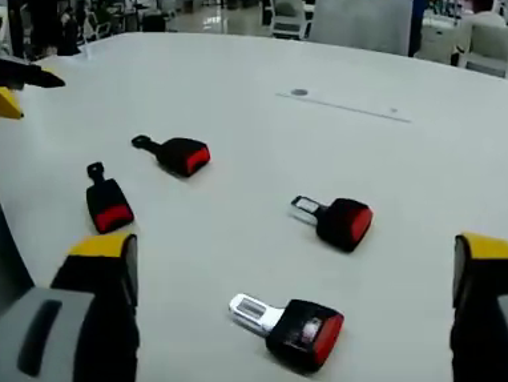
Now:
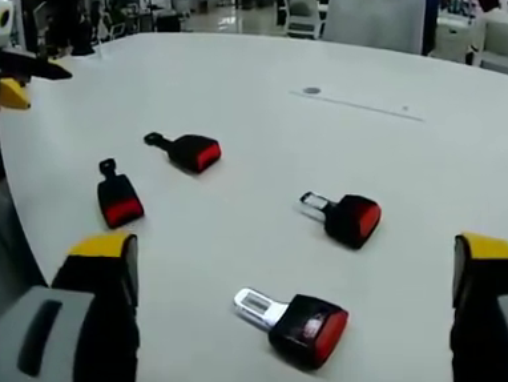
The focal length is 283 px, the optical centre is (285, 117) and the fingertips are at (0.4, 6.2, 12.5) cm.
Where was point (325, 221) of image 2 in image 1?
[316, 224]
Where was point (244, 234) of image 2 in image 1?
[235, 239]
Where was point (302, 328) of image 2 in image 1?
[300, 332]
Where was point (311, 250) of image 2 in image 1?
[303, 254]
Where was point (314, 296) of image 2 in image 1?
[309, 300]
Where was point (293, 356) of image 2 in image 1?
[290, 360]
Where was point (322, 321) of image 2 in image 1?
[319, 325]
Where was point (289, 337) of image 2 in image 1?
[287, 343]
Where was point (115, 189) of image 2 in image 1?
[104, 194]
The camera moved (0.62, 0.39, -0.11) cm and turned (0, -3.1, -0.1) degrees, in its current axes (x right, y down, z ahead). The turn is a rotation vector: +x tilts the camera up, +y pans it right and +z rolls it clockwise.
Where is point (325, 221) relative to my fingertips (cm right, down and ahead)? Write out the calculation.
In image 1: (316, 224)
Lens distortion: small
With the camera's turn undone = (316, 224) rotated by (0, 3.1, 0.1) degrees = (331, 225)
Disparity in x = 331 - 325 = 6 px, too small to triangulate
Estimated depth: about 26.9 cm
Right of the camera: about 4.0 cm
Down from the camera: about 10.5 cm
From the fingertips = (right, down, depth) - fingertips = (4.0, 10.5, 26.9) - (0.4, 6.2, 12.5) = (3.6, 4.3, 14.4) cm
Between the fingers? no
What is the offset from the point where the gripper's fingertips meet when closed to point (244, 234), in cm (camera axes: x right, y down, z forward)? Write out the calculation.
In image 1: (235, 239)
Lens distortion: too large to triangulate
Estimated depth: about 27.0 cm
Right of the camera: about -4.3 cm
Down from the camera: about 12.1 cm
From the fingertips = (right, down, depth) - fingertips = (-4.3, 12.1, 27.0) - (0.4, 6.2, 12.5) = (-4.7, 5.9, 14.5) cm
Between the fingers? no
